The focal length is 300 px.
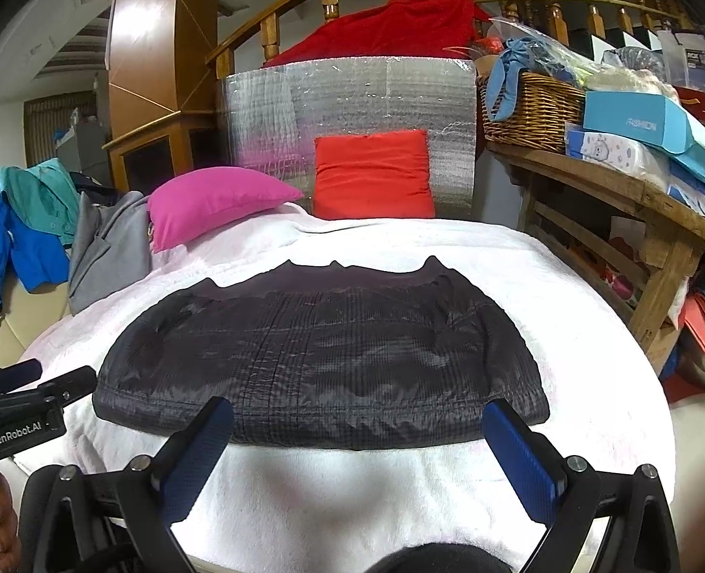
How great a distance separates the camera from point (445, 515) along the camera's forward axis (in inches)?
7.37

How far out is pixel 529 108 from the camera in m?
0.582

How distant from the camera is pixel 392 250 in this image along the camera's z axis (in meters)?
0.642

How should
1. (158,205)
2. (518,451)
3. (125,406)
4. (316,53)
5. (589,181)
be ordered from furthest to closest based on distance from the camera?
(316,53) > (158,205) > (589,181) > (125,406) > (518,451)

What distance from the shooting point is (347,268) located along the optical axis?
532 mm

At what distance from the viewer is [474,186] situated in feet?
3.541

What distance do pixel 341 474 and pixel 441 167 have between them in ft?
3.510

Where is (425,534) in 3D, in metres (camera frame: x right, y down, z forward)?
(0.059, 0.197, 0.176)

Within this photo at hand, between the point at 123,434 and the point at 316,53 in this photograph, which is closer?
the point at 123,434

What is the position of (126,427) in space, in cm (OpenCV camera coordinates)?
(-27.5, 16.5, 25.9)

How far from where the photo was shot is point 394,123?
3.247 ft

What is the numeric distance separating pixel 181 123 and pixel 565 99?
118.3 centimetres

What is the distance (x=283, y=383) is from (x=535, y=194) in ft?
3.845

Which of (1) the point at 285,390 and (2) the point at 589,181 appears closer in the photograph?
(1) the point at 285,390

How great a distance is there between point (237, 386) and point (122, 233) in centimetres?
74.4

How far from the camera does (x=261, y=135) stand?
3.437ft

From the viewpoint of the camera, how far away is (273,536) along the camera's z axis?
0.581 ft
